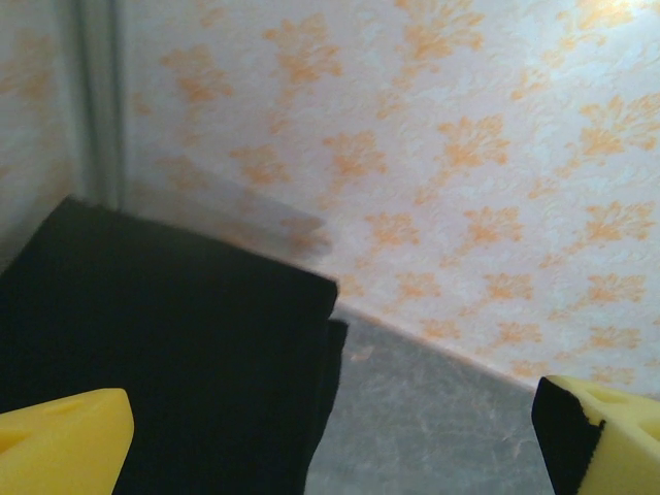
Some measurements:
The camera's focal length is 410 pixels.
### what is distance of the black t-shirt at (155,351) to the camera
1: 30.1 cm
2: 16.9 cm
3: 53.5 cm
1

### Which way is the black t-shirt at (155,351), left or right of the gripper jaws?
1: left
2: right
1

